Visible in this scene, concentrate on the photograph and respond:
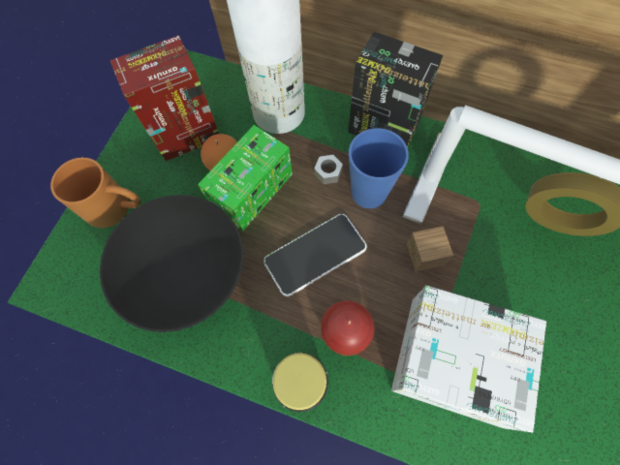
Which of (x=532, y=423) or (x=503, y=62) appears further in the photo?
(x=503, y=62)

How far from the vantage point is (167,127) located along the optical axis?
62.8 cm

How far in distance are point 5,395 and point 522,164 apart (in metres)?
1.712

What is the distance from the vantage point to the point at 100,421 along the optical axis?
1.419m

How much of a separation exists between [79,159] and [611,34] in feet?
2.683

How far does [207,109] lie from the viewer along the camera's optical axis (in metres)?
0.635

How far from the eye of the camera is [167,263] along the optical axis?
2.054 feet

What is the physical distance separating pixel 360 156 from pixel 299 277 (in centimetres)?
19.5

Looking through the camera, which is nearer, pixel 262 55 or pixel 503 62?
pixel 262 55

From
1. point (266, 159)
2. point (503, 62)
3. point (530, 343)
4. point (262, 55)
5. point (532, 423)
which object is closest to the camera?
point (532, 423)

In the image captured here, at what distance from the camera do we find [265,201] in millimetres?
652

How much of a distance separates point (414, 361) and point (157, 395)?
1.213 m

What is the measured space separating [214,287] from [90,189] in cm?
25.7

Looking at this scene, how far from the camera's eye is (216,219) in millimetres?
611

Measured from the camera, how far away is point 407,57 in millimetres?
564

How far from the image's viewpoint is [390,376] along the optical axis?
0.567m

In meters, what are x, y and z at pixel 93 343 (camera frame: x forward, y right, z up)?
(1.513, -0.766, -0.393)

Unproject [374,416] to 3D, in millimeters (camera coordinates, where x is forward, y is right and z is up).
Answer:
(550, 83, -236)

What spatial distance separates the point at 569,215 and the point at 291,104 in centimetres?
42.8

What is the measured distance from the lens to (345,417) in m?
0.550

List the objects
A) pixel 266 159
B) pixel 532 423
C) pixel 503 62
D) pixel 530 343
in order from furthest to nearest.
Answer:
1. pixel 503 62
2. pixel 266 159
3. pixel 530 343
4. pixel 532 423

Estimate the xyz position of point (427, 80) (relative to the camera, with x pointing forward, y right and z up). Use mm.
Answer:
(549, 151, 195)

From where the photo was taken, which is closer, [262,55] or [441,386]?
[441,386]
